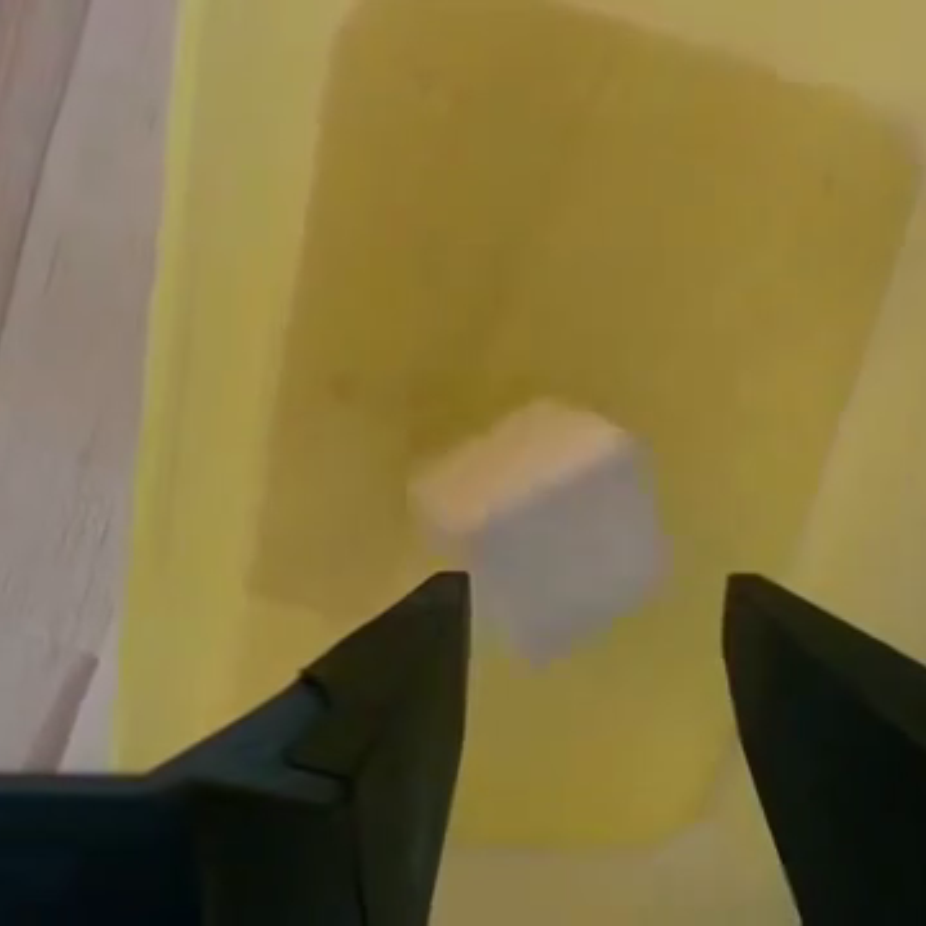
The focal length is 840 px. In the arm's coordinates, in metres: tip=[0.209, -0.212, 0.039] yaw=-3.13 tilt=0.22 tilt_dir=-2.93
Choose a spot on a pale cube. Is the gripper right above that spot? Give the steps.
Pale cube: at (546, 526)
Spot straight below the gripper: (571, 553)
Offset right in the image: about -0.004 m
Offset up in the image: about 0.005 m
Image right, in the arm's axes = (cos(yaw), sin(yaw)) = (cos(-3.13), sin(-3.13)) = (-1.000, -0.012)
Image up, in the arm's axes = (-sin(yaw), cos(yaw)) = (0.012, -1.000)
Move = offset right * image right + offset up * image up = -0.004 * (-1.000, -0.012) + 0.005 * (0.012, -1.000) = (0.004, -0.005) m
New position = tip + move = (0.209, -0.212) + (0.004, -0.005) = (0.213, -0.217) m
Distance to move = sqrt(0.004^2 + (-0.005)^2) = 0.006 m
Lined up (within 0.02 m)? 0.006 < 0.02, so yes
